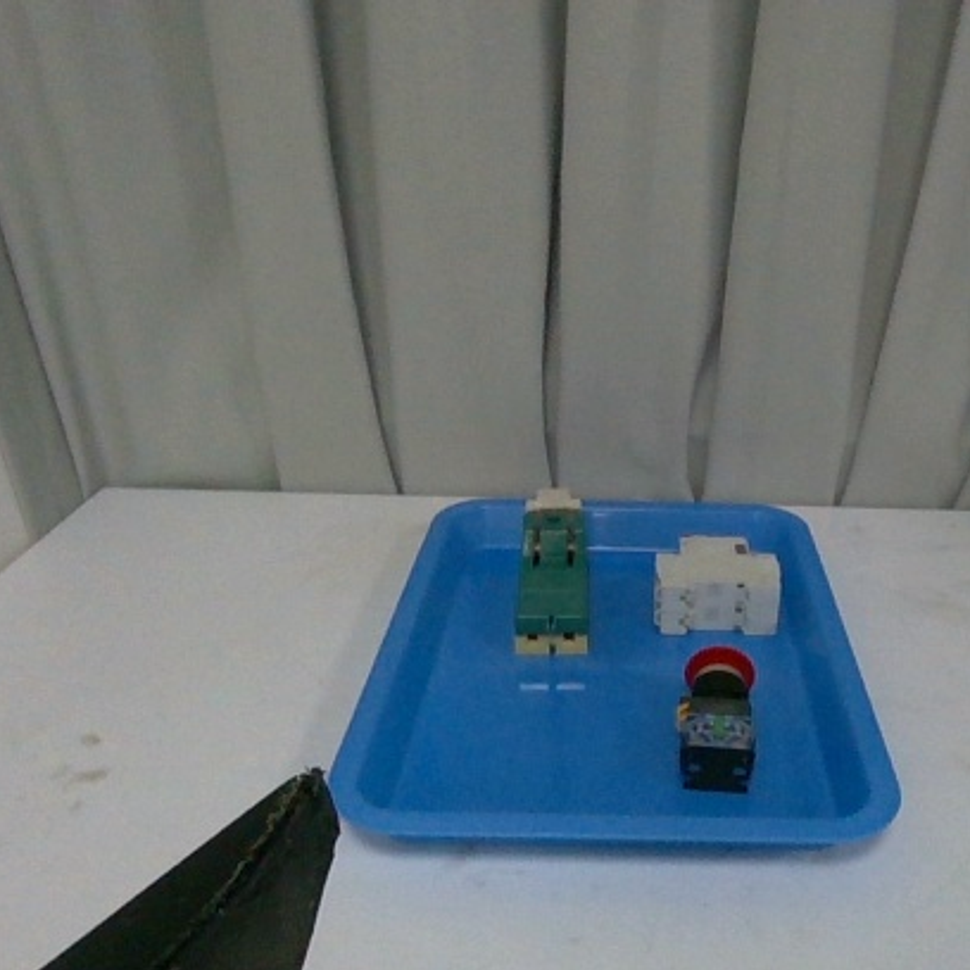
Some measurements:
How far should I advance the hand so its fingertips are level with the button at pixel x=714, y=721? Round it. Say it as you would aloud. thirty centimetres
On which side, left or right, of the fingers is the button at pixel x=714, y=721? right
